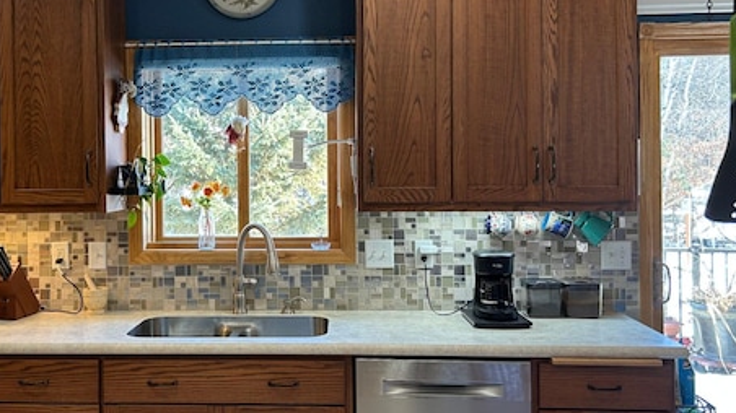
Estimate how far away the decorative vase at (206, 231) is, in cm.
315.0
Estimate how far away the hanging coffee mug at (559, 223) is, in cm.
300.4
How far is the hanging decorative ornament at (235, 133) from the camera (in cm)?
314.6
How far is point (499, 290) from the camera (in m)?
2.852
